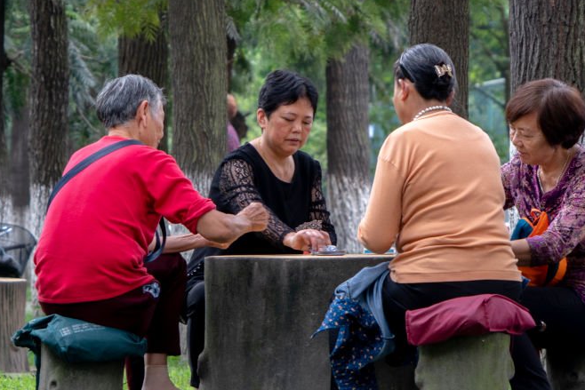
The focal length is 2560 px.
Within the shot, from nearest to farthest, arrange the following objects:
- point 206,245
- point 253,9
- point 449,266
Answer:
point 449,266 → point 206,245 → point 253,9

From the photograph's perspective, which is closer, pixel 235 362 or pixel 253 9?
pixel 235 362

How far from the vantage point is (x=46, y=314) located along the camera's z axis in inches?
460

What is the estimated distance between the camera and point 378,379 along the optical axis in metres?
11.5

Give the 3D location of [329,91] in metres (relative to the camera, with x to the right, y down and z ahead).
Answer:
(0.60, -1.68, 41.63)

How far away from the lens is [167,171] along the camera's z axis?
36.9 ft

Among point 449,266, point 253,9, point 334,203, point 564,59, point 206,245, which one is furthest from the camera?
point 334,203

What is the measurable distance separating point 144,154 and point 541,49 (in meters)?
4.97

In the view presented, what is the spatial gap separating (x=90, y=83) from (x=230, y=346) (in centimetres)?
2802

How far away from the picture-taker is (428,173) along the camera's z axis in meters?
10.4

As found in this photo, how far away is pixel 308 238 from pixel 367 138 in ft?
97.3

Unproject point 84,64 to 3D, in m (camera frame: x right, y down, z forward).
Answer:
(-3.25, -2.03, 39.74)

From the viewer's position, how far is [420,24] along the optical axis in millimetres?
19132

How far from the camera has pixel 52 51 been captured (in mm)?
30281

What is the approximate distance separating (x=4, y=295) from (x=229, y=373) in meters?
9.73

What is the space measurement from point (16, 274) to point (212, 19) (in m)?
5.47

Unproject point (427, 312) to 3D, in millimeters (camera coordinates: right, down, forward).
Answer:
(540, 470, 10267)

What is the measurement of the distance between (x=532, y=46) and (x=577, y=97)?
4.45 metres

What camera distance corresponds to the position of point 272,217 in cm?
1271

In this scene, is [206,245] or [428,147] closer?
[428,147]

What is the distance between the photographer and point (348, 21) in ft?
89.1

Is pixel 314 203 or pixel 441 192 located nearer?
pixel 441 192

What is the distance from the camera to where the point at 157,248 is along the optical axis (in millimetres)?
12166
